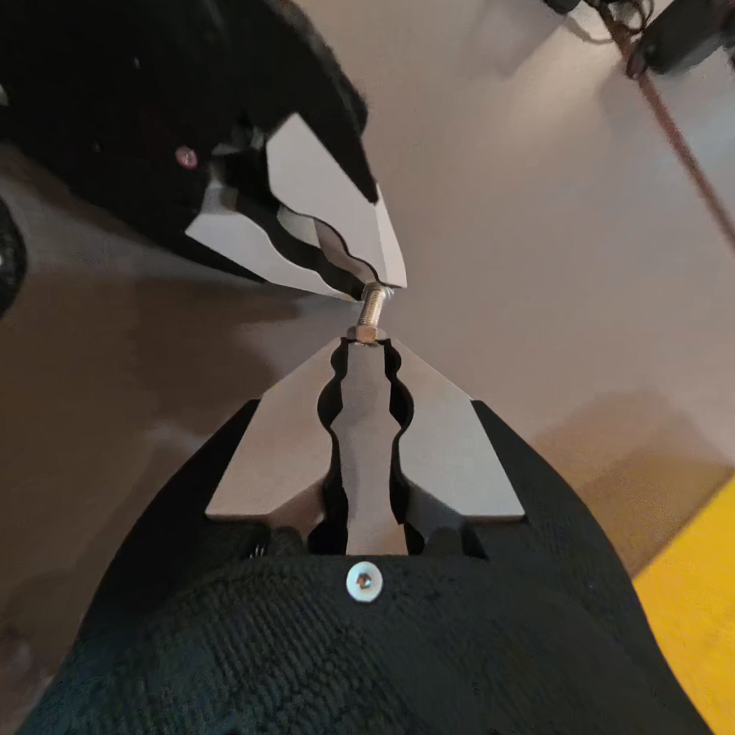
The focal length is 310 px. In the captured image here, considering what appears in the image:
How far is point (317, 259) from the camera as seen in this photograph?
5.97 inches

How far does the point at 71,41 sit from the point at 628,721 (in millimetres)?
158

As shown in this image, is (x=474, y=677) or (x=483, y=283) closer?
(x=474, y=677)

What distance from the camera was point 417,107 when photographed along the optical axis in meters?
0.219

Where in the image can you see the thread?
(371, 308)

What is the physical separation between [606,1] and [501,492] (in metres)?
0.483

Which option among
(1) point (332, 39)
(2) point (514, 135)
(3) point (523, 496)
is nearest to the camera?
(3) point (523, 496)

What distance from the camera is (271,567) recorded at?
0.052 m

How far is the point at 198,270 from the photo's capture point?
0.544ft

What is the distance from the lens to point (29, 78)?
7.6 centimetres

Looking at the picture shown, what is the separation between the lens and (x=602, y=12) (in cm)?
28.4

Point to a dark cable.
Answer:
[676,131]

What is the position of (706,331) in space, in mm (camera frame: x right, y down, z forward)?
(310, -33, 283)

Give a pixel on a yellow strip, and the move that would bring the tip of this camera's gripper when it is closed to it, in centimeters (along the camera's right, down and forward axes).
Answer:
(692,596), offset (20.4, 15.7, 4.0)

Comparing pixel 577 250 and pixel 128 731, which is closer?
pixel 128 731

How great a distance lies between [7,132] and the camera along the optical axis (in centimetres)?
8.6

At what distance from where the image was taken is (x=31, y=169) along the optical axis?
14.9cm

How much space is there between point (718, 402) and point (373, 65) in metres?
0.397

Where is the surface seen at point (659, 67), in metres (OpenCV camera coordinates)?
(0.287, -0.294, 0.302)

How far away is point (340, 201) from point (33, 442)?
0.170m
